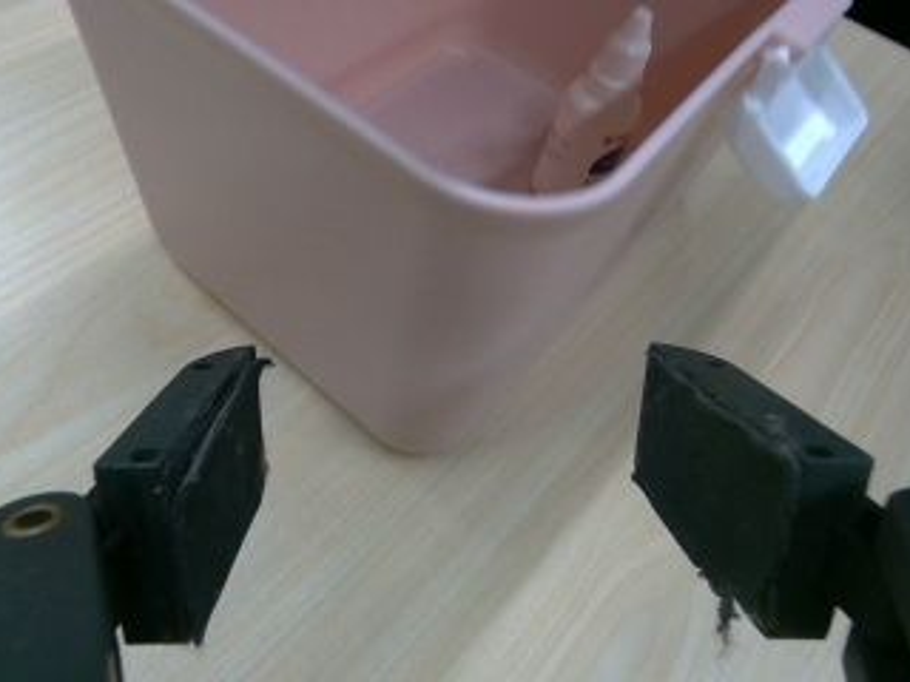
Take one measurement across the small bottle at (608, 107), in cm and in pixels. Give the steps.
Actual span ~ 3.0 cm
Endpoints: (566, 88), (639, 121)
Apparent span = sqrt((639 - 566)**2 + (121 - 88)**2) = 80 px
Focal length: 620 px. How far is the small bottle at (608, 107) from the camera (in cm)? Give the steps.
Depth = focal length * actual span / apparent span = 620 * 3.0 / 80 = 23.2 cm
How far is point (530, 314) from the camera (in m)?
0.14
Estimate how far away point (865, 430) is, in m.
0.23
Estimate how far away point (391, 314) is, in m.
0.14
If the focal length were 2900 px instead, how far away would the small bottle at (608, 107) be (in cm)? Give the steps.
Depth = focal length * actual span / apparent span = 2900 * 3.0 / 80 = 108.8 cm
